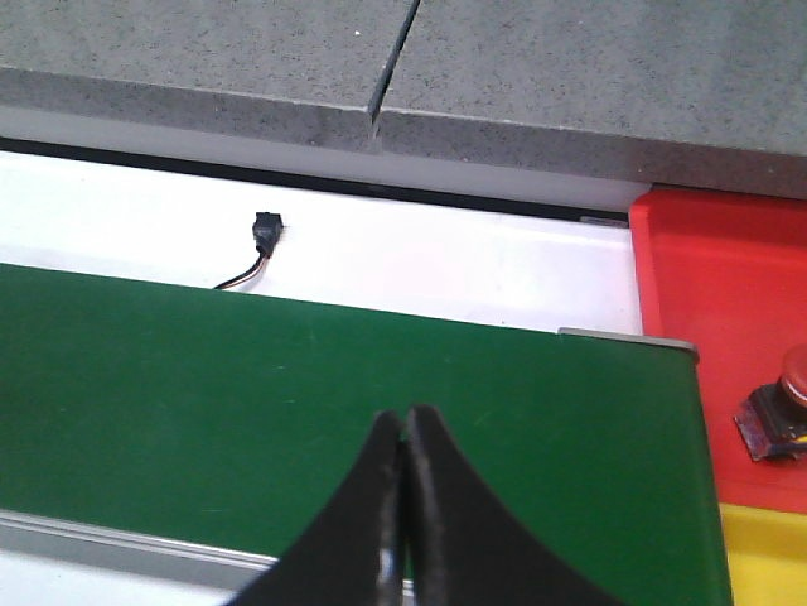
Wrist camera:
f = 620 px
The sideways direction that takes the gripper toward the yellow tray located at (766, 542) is right.
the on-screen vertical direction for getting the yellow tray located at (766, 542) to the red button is up
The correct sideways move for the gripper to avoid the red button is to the left.
